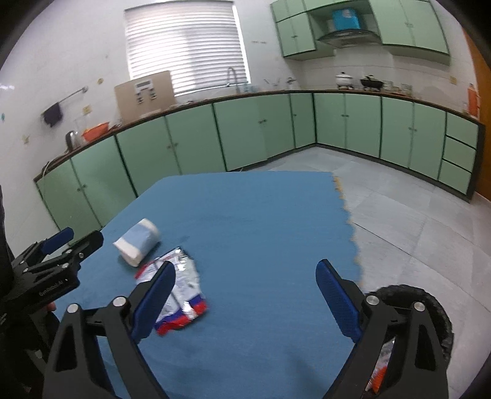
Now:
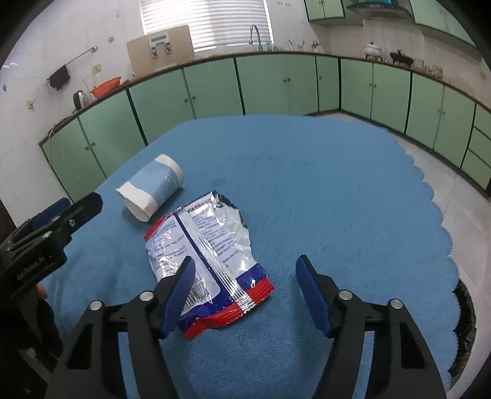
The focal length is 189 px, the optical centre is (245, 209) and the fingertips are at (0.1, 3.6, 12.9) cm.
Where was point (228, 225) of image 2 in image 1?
[186, 270]
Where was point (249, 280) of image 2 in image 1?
[195, 302]
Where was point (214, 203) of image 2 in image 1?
[179, 255]
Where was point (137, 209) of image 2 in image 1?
[129, 258]
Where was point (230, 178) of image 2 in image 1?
[192, 235]
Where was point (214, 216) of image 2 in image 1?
[178, 264]
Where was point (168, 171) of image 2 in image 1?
[149, 231]
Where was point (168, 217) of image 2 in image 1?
[150, 264]
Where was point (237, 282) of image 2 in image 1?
[188, 302]
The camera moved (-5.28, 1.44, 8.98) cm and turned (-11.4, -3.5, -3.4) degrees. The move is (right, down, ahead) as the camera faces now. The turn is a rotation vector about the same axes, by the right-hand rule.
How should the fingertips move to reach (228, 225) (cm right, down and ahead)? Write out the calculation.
Match in image 1: (186, 270)
Lens distortion: too large to triangulate
Depth: about 15.4 cm
Right of the camera = (x - centre x) * depth / focal length = (228 - 245) * 15.4 / 189 = -1.4 cm
Down from the camera = (y - centre y) * depth / focal length = (225 - 209) * 15.4 / 189 = 1.3 cm
From the fingertips = (right, down, depth) - fingertips = (-1.4, 1.3, 15.4) - (0.1, 3.6, 12.9) = (-1.5, -2.3, 2.5) cm
If I closed now, would that point be between the fingertips? no
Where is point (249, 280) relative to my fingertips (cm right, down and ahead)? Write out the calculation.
Match in image 1: (195, 302)
Lens distortion: too large to triangulate
Depth: about 11.5 cm
Right of the camera: about 0.2 cm
Down from the camera: about 4.5 cm
From the fingertips = (right, down, depth) - fingertips = (0.2, 4.5, 11.5) - (0.1, 3.6, 12.9) = (0.1, 0.9, -1.4) cm
If I closed now, would that point be between the fingertips? yes
